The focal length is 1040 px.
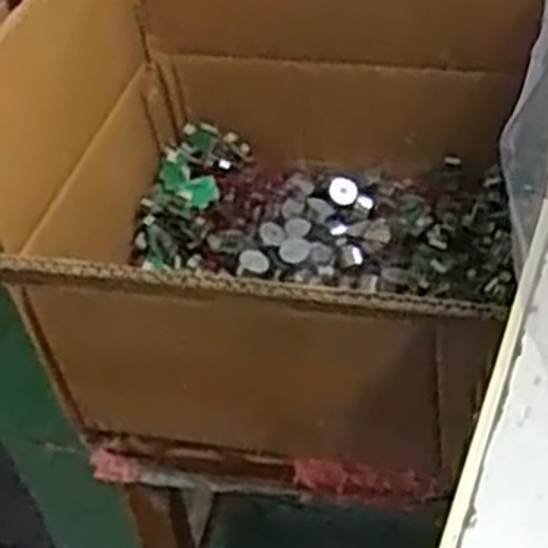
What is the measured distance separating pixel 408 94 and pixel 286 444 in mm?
292

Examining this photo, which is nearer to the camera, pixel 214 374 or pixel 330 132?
pixel 214 374

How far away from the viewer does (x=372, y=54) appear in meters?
0.792

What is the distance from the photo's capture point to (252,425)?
69.9 centimetres

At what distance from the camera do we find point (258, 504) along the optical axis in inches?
43.48

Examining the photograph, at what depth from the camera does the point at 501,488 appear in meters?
0.334

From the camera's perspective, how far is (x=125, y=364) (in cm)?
68.9

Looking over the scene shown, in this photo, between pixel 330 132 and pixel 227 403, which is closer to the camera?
pixel 227 403

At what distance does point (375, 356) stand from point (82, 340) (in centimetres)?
19.7

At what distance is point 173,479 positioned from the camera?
782 mm

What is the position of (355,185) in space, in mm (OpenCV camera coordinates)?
(66, -72, 832)

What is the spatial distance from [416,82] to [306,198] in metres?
0.127

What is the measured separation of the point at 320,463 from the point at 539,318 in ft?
1.216

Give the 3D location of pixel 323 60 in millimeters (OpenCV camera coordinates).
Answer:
(39, -168, 810)

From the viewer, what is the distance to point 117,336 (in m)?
0.678

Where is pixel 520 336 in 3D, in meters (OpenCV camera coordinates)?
(0.090, 0.023, 0.373)

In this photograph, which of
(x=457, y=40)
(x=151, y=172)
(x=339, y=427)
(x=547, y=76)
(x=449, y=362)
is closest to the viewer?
(x=547, y=76)

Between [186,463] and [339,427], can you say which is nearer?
[339,427]

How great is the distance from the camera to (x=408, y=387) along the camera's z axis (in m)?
0.627

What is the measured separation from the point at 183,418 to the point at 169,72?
0.958ft

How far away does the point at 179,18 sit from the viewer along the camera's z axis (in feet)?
2.668

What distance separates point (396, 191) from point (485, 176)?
71 mm

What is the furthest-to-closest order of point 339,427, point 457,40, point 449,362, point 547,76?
point 457,40, point 339,427, point 449,362, point 547,76
